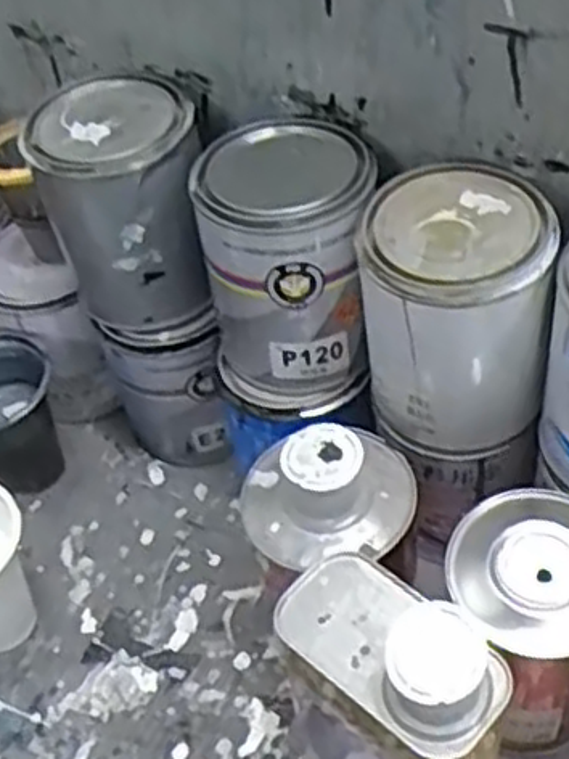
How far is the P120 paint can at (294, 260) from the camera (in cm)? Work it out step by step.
Endpoints: (289, 117), (289, 397)
Real size: about 17.3 cm
Apparent size = 397 - 117 = 280 px
Focal length: about 1020 px
Distance = focal length * real size / apparent size = 1020 * 17.3 / 280 = 63.0 cm
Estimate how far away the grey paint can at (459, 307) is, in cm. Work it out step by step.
Endpoints: (459, 162), (459, 453)
Real size: about 17.0 cm
Apparent size = 453 - 162 = 291 px
Distance = focal length * real size / apparent size = 1020 * 17.0 / 291 = 59.6 cm
